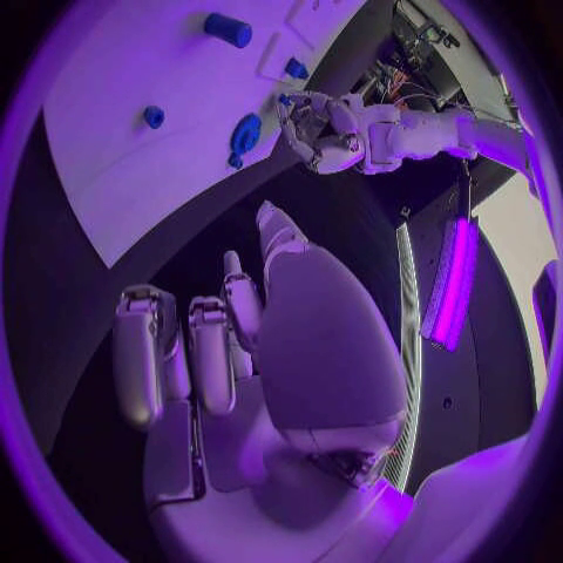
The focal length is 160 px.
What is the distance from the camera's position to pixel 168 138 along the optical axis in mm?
111

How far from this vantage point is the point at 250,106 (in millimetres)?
175

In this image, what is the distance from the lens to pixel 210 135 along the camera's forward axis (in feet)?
0.526

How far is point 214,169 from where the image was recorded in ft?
0.727

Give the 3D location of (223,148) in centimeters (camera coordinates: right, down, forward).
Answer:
(-8.4, -16.4, 20.3)

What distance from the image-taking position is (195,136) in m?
0.141

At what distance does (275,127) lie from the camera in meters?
0.280

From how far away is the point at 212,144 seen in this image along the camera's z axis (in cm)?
17.7

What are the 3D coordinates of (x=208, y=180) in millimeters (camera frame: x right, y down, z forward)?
(-116, -135, 228)

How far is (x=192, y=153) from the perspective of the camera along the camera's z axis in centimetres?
15.7

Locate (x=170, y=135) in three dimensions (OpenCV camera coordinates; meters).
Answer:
(-0.108, -0.118, 0.110)

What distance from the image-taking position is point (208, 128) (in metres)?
0.148
